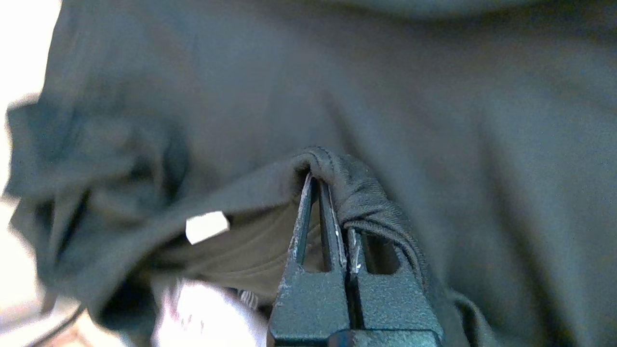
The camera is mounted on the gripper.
> Calculate the distance from the point at (174, 83) to the point at (175, 80). Use mm. Tell me briefly.
2 mm or so.
> From where this photo was taken, how far away is the point at (175, 80), in mm? Tell me briefly.
Roughly 218 mm from the viewpoint.
> Compute the depth of the point at (174, 83) in camera coordinates. Use mm. Tell me briefly.
Somewhere near 218 mm.
